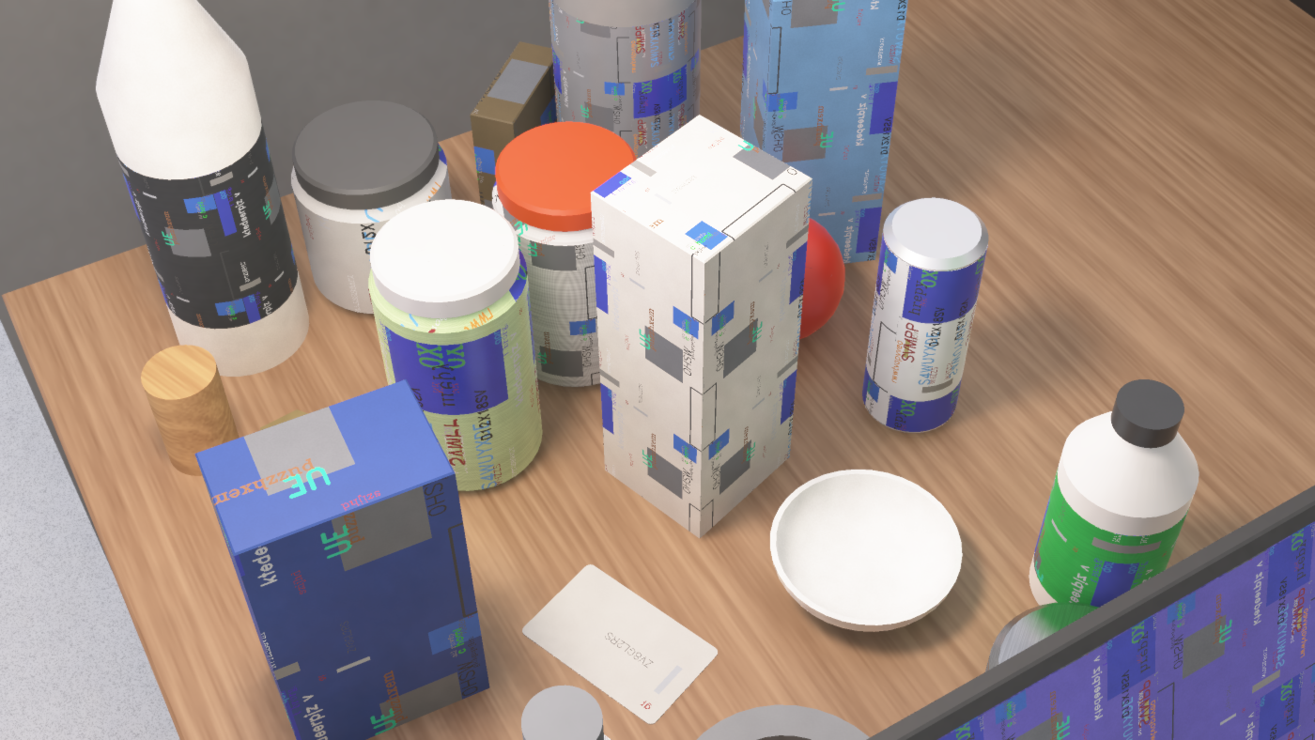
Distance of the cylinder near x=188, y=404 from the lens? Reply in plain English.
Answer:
The depth is 84.5 centimetres.
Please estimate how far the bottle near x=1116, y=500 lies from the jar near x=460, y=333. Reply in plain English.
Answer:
31.7 centimetres or so.
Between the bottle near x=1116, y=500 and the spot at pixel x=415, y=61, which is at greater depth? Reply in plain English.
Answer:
Farther: the spot at pixel x=415, y=61
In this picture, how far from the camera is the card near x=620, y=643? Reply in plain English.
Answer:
I'd say 81.3 centimetres.
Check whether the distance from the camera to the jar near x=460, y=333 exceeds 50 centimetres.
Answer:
yes
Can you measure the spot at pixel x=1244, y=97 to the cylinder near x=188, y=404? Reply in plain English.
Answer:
My estimate is 71.9 centimetres.
